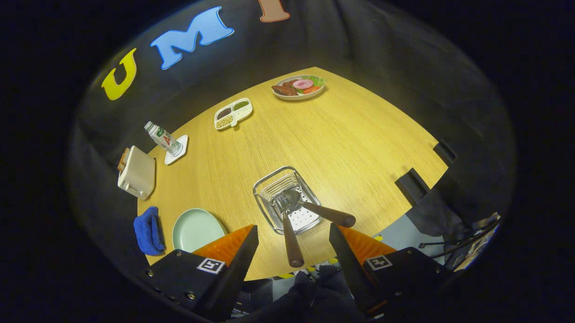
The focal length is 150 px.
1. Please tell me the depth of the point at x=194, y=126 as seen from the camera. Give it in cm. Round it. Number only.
61
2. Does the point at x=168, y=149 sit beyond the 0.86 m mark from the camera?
No
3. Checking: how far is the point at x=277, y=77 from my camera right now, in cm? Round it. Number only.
69
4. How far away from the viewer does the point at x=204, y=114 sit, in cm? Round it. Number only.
66
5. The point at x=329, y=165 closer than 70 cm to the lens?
Yes
